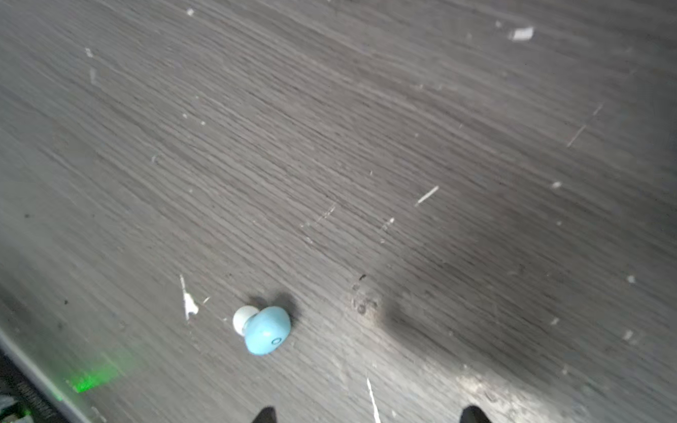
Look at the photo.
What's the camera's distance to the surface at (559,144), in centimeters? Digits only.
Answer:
10.3
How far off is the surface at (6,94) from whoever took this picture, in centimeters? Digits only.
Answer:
21.9
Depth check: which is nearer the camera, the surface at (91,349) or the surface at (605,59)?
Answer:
surface at (605,59)
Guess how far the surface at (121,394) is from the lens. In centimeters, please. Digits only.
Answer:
19.9
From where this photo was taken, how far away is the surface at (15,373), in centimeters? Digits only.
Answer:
23.0
